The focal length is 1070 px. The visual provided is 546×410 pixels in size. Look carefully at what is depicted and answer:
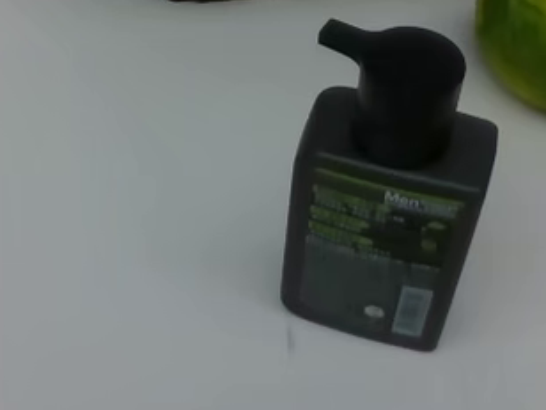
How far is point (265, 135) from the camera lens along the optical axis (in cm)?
48.3

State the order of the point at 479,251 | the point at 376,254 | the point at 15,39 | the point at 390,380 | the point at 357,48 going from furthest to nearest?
1. the point at 15,39
2. the point at 479,251
3. the point at 390,380
4. the point at 376,254
5. the point at 357,48

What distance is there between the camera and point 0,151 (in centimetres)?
46.8

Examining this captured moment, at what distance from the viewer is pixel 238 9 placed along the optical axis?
53.2 centimetres

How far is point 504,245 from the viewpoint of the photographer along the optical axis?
45.5 centimetres

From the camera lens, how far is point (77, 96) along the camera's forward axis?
1.611 ft

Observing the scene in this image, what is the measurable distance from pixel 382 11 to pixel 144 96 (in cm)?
13.2

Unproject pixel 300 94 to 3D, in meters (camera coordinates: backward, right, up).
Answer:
(-0.500, 0.013, 0.051)

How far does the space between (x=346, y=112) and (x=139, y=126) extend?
0.482 feet

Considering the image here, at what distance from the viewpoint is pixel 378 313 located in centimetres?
40.7

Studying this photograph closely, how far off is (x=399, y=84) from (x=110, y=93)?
0.655ft

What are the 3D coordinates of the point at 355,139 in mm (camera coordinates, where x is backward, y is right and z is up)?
(-354, 27, 22)

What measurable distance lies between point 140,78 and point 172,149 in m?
0.046

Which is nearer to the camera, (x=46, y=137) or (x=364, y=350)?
(x=364, y=350)

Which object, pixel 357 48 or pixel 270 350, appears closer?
pixel 357 48

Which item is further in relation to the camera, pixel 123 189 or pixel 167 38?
pixel 167 38

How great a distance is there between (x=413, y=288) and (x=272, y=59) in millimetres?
167

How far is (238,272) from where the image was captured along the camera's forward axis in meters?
0.438

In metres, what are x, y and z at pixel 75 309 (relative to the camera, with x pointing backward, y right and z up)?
(-0.422, -0.078, -0.041)

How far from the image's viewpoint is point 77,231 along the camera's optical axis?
1.459ft

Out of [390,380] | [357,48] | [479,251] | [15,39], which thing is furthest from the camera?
[15,39]

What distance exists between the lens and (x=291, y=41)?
0.522 m

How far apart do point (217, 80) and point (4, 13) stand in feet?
0.373
